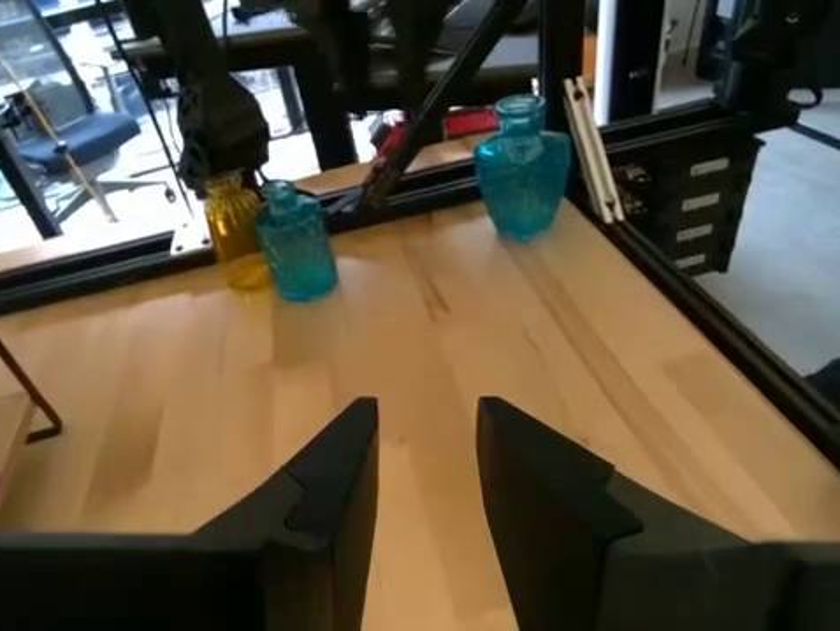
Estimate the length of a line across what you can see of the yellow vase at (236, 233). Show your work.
Actual size ~ 11.0 cm
Opposite edges: (229, 175), (243, 288)
Apparent size = sqrt((243 - 229)**2 + (288 - 175)**2) = 114 px
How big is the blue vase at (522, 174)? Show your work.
Actual size ~ 13.4 cm
Opposite edges: (522, 95), (522, 239)
Apparent size = 239 - 95 = 144 px
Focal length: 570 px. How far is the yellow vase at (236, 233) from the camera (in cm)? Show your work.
Distance from the camera = focal length * actual size / apparent size = 570 * 11.0 / 114 = 55.0 cm
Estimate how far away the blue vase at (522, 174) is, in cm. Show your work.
Distance from the camera = focal length * actual size / apparent size = 570 * 13.4 / 144 = 53.0 cm
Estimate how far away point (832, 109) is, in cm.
232.4
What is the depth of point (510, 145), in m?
0.512
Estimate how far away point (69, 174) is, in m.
2.306
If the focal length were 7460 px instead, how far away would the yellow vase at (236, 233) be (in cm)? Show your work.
Distance from the camera = focal length * actual size / apparent size = 7460 * 11.0 / 114 = 719.8 cm
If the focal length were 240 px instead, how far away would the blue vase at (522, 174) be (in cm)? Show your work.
Distance from the camera = focal length * actual size / apparent size = 240 * 13.4 / 144 = 22.3 cm
